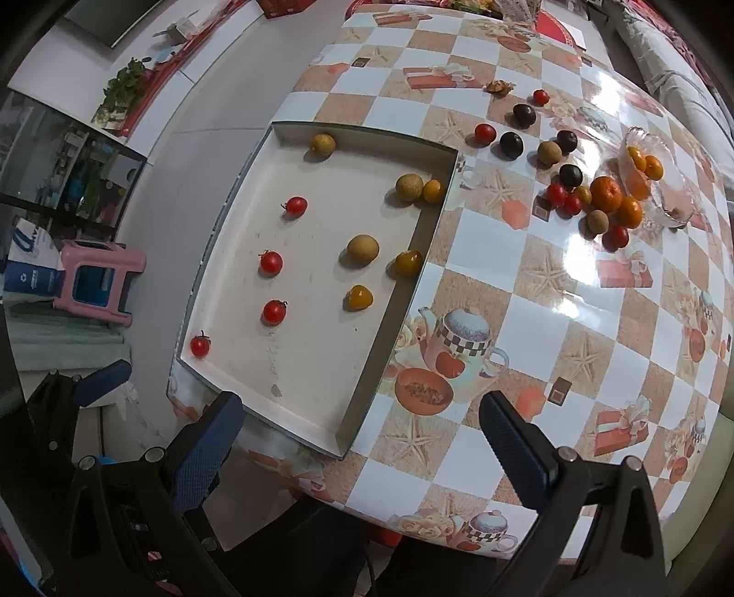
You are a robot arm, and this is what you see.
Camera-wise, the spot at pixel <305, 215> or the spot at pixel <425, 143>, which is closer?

the spot at pixel <425, 143>

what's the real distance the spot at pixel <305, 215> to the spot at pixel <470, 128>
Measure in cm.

20.5 cm

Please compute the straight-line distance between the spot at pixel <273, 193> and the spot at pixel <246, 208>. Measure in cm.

3.6 cm

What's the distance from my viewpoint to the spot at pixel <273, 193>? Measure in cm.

28.2 cm

